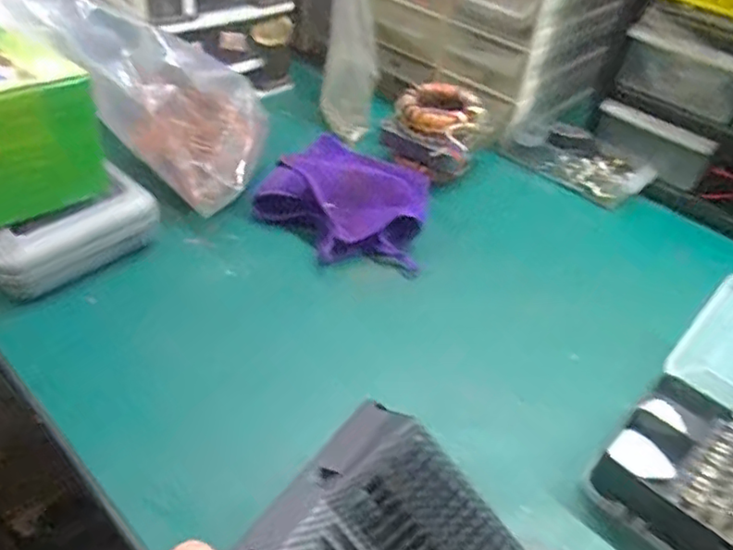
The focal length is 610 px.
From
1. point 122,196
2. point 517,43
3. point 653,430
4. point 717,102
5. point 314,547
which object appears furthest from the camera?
point 517,43

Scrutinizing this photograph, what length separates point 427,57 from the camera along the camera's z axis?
0.701 metres

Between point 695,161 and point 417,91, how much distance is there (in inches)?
10.85

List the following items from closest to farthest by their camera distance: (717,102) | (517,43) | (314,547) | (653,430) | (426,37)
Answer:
(314,547)
(653,430)
(717,102)
(517,43)
(426,37)

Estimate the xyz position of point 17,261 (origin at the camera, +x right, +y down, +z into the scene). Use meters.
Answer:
(-0.252, -0.010, 0.441)

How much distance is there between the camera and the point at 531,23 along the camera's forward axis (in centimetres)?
60.1

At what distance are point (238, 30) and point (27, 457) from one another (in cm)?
73.5

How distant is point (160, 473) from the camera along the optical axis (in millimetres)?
666

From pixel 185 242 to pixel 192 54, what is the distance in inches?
10.23

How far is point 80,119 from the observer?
1.472 ft

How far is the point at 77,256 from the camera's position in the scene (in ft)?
1.515

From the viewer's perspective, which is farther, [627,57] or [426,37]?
[426,37]

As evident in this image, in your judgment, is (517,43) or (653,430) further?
(517,43)

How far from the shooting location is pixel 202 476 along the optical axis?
2.246 ft

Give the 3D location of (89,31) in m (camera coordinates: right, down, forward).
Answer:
(-0.222, -0.195, 0.491)

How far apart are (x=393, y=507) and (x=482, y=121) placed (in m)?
0.422

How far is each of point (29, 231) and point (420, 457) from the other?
1.123ft

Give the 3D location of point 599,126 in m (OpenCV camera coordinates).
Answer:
(0.238, -0.152, 0.626)

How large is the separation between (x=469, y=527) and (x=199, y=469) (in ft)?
1.530

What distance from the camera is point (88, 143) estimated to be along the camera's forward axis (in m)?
0.464

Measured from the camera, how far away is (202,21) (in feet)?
2.131

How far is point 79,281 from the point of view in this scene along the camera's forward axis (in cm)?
48.1

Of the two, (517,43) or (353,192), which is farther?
(517,43)
